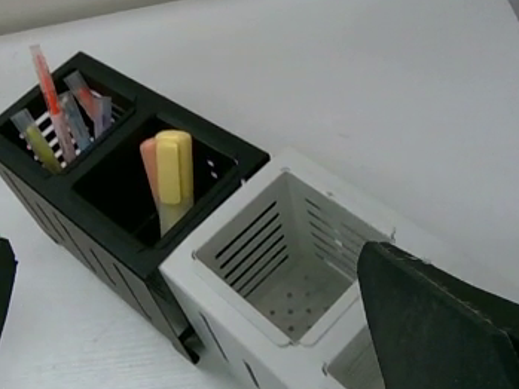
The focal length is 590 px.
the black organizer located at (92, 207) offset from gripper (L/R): left: 2.2 inches
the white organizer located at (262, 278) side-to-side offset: right: 2.1 inches
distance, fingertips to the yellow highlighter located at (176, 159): 8.4 inches
